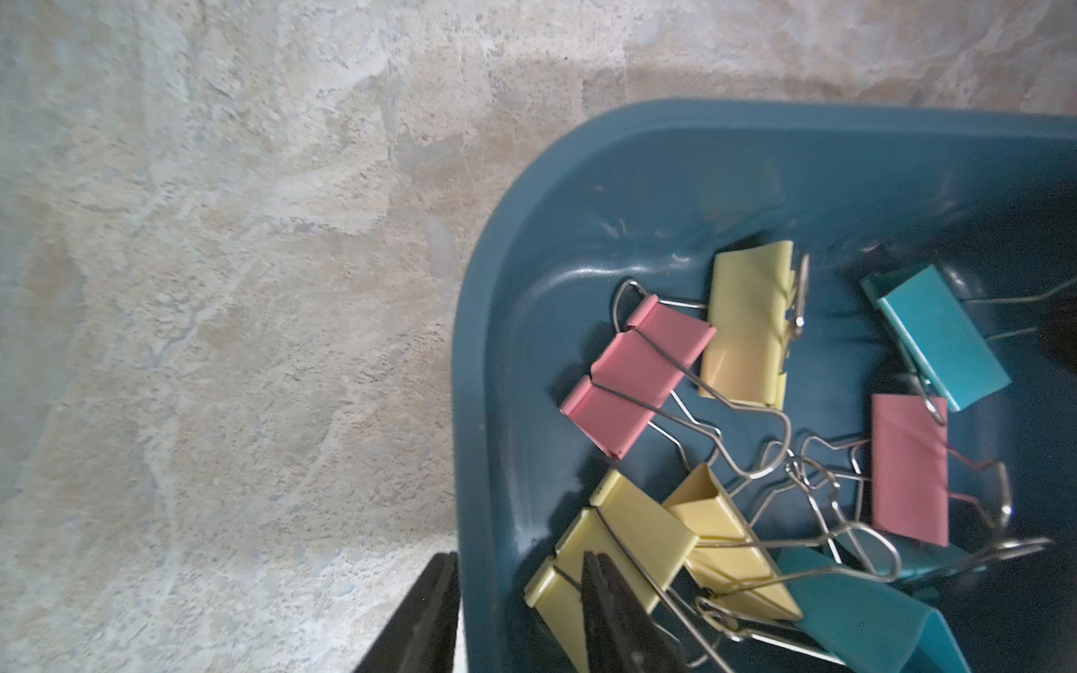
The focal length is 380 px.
**Confirm or deny: the pink clip at (634,370) is wider than 10 millimeters.**
Yep.

**Compute the depth of the teal binder clip at (948,354) in camera coordinates. (Unit: mm) Answer in a sentence.**
I'd estimate 143 millimeters.

**What is the true length of the yellow binder clip at (757,286), not its size in pixels? (Unit: mm) Tell me briefly.**
Estimated 49 millimeters.

